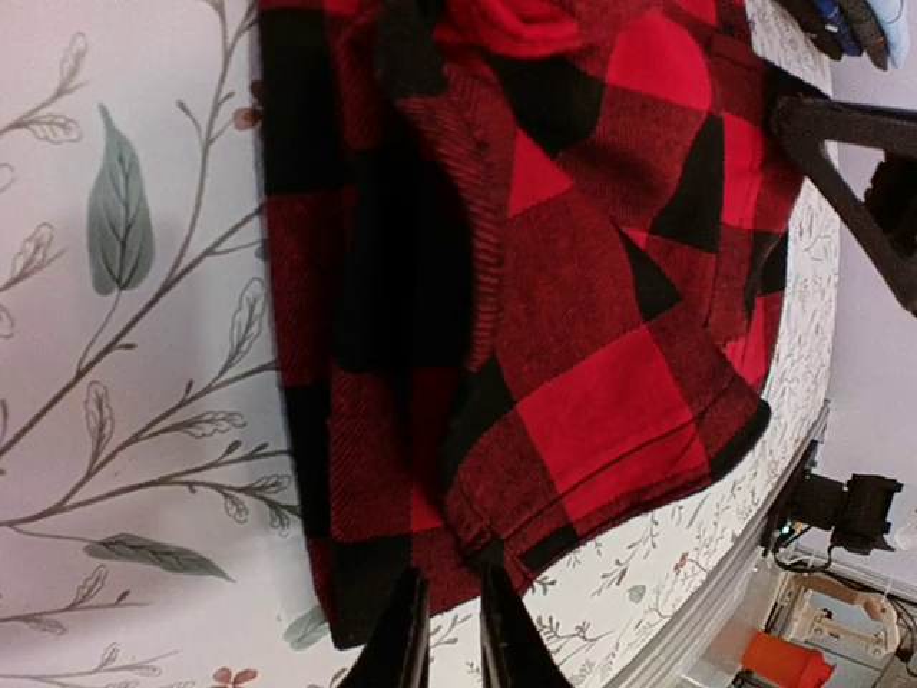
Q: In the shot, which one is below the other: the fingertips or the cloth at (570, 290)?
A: The fingertips.
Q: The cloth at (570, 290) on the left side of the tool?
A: No.
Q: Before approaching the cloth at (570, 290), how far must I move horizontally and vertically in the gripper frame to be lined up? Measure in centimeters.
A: 2 cm right and 5 cm up.
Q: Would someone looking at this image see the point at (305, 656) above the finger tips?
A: No.
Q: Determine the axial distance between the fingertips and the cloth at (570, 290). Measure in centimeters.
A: 4 cm.
